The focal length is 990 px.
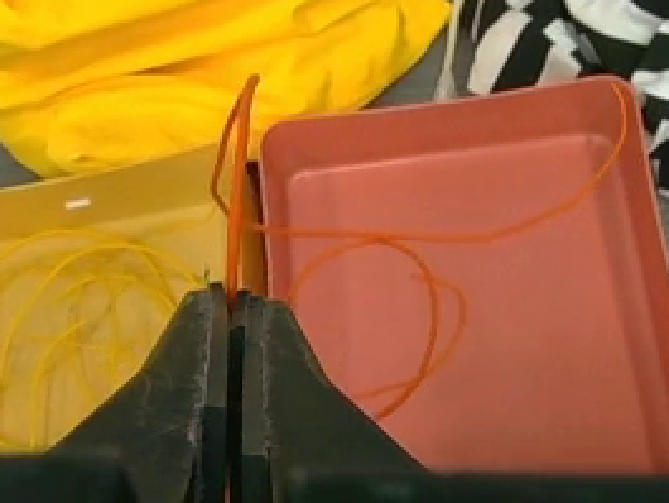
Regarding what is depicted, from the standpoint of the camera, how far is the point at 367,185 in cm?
53.5

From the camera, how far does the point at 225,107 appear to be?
0.505 m

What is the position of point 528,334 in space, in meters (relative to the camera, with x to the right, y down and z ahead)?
(0.095, 0.041, 0.499)

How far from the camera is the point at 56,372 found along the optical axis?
0.526 metres

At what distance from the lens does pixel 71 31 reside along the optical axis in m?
0.467

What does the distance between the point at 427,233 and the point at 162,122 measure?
0.149 meters

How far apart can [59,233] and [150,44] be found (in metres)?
0.124

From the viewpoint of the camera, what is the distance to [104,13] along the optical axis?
1.540 ft

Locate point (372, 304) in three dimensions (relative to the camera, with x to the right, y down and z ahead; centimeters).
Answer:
(1.9, 2.7, 51.4)

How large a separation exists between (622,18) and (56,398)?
345 millimetres

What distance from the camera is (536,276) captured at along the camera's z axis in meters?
0.508

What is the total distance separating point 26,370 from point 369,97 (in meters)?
0.238

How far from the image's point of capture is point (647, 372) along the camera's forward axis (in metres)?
0.485

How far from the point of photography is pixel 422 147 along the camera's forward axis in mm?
529

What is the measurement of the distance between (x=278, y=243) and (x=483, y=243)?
4.15 inches

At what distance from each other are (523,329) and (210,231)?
17.4 centimetres

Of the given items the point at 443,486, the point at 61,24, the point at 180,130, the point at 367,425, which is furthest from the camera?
the point at 180,130

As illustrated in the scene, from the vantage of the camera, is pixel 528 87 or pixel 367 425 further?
pixel 528 87

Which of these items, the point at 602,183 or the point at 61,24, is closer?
the point at 61,24

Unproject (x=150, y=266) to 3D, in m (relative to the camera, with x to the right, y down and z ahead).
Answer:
(-0.101, 0.008, 0.537)

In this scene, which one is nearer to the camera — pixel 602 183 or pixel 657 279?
pixel 657 279

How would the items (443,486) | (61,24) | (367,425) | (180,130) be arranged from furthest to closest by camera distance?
(180,130)
(61,24)
(367,425)
(443,486)

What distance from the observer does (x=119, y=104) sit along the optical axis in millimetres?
500
